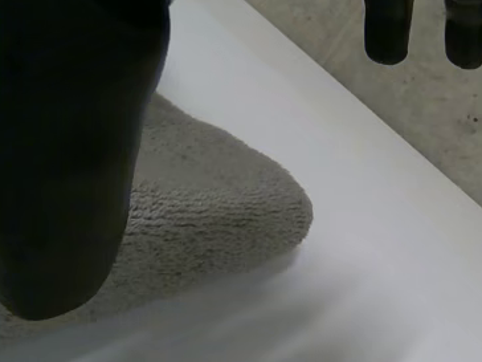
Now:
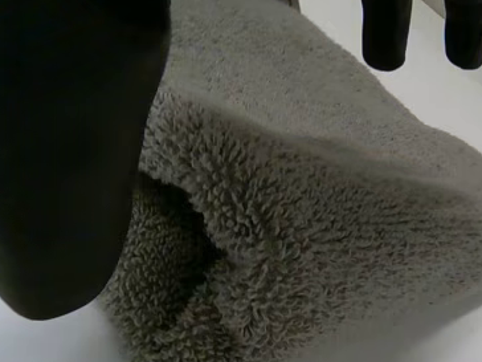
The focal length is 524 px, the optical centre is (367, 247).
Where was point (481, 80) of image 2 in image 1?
[288, 71]
